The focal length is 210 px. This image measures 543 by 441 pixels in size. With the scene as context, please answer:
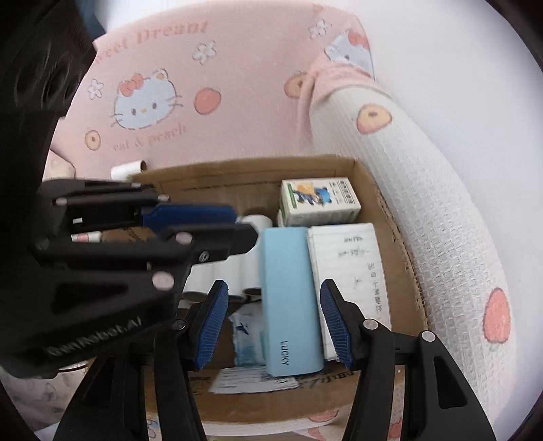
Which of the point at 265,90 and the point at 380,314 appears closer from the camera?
the point at 380,314

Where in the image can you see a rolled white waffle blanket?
[424,221]

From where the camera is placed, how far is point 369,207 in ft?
0.804

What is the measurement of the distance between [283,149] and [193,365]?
493 mm

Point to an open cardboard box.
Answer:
(373,190)

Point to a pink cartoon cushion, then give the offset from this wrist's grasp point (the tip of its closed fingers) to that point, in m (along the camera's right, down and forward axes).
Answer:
(204, 85), offset (-0.165, -0.386, 0.273)

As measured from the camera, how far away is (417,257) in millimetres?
183

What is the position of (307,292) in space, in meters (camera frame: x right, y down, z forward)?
(0.038, 0.068, 0.211)

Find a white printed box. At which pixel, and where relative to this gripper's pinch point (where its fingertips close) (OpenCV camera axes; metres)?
(350, 271), offset (0.083, 0.010, 0.082)

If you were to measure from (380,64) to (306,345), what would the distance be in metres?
0.537

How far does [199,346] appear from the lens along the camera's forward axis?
0.230 feet

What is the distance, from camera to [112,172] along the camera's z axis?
18.03 inches

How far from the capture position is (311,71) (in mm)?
362

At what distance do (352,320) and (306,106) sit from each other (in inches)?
18.49

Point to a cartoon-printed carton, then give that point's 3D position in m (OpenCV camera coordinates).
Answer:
(319,200), at (0.057, -0.034, 0.244)

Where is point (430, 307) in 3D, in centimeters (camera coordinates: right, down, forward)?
(15.4, 7.6, 14.8)

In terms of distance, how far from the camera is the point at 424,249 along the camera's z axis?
17.7cm

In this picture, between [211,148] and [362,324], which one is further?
[211,148]

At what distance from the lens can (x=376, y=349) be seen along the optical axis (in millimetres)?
63

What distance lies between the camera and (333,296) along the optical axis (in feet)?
0.336

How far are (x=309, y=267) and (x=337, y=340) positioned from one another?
138mm

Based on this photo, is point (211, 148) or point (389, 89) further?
point (211, 148)
